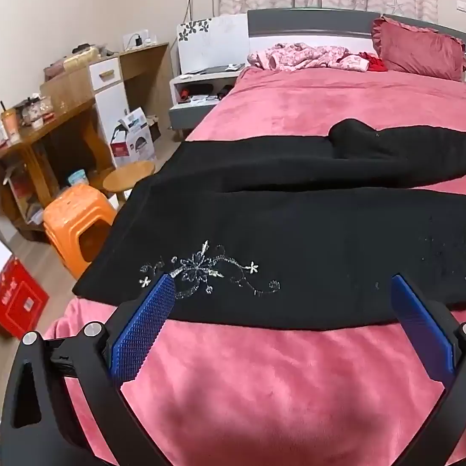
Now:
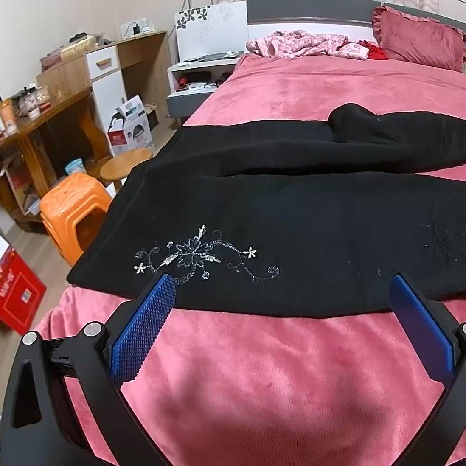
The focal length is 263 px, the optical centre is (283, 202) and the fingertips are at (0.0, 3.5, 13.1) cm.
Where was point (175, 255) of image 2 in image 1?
[179, 270]
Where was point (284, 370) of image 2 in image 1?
[284, 380]
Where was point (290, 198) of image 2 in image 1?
[291, 214]
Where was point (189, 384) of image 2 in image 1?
[193, 393]
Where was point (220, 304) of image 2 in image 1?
[223, 316]
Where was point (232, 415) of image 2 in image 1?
[234, 422]
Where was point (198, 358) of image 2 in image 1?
[202, 368]
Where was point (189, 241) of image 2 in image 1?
[193, 256]
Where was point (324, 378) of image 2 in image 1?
[323, 388]
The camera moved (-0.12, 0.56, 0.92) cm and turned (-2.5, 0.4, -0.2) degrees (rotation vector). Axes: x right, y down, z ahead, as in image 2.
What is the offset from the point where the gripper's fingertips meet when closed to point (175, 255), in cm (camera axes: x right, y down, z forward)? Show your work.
In image 1: (179, 270)
Lens distortion: too large to triangulate
Estimated depth ≈ 25.5 cm
Right of the camera ≈ -11.3 cm
Down from the camera ≈ 5.6 cm
Offset = (right, down, depth) - fingertips = (-11.3, 5.6, 25.5) - (0.0, 3.5, 13.1) = (-11.3, 2.1, 12.4) cm
If I closed now, would that point be between the fingertips? no
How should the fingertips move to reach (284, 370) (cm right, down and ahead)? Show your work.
In image 1: (284, 380)
Lens distortion: too large to triangulate
Estimated depth ≈ 17.8 cm
Right of the camera ≈ 0.1 cm
Down from the camera ≈ 13.4 cm
Offset = (right, down, depth) - fingertips = (0.1, 13.4, 17.8) - (0.0, 3.5, 13.1) = (0.1, 9.9, 4.7) cm
If I closed now, would that point be between the fingertips? no
